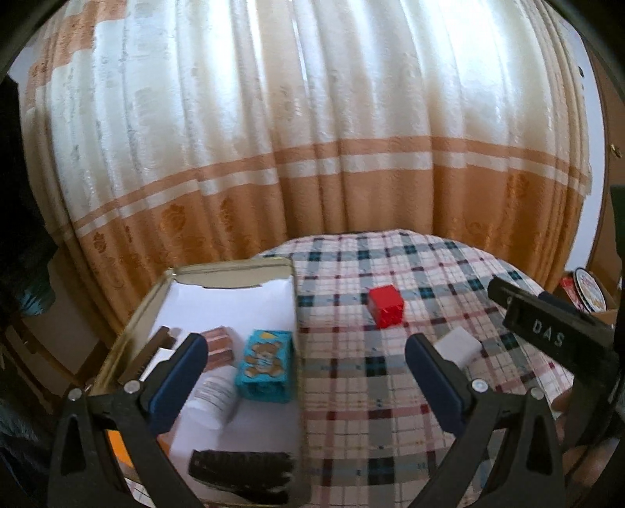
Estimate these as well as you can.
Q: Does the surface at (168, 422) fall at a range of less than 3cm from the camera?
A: no
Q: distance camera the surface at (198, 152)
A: 0.428m.
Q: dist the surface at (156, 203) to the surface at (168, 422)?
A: Close to 0.607m.
